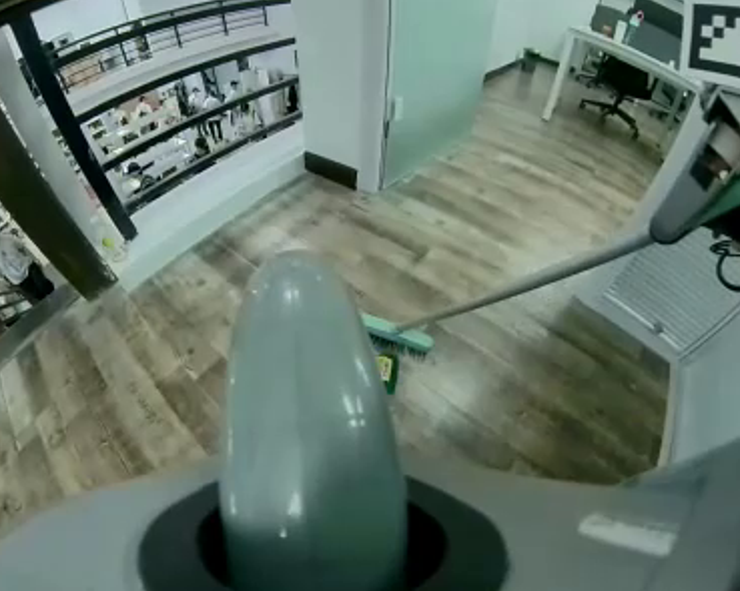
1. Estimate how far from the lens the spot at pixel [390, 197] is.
50 in
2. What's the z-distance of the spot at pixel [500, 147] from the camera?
67 in
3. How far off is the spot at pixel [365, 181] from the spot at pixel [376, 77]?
17 in
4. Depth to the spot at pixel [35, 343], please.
26 in
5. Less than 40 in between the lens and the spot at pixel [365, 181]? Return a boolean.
false
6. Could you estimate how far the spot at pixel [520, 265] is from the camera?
43 in
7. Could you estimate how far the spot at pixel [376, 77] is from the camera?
36 in
